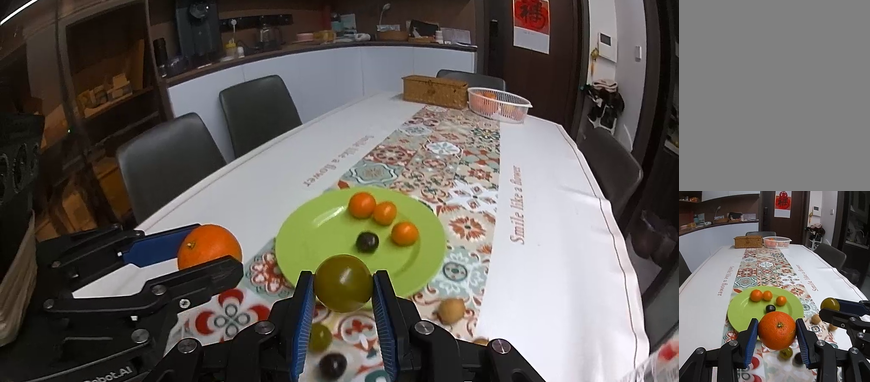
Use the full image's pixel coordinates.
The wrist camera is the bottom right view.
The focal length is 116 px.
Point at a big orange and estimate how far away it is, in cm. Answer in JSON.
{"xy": [777, 330], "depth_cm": 10.2}
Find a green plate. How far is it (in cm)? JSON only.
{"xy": [740, 312], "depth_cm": 32.1}
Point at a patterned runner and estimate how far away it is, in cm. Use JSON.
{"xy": [767, 269], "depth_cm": 59.9}
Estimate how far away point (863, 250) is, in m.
1.88
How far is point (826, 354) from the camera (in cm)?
6.5
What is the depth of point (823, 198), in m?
1.64
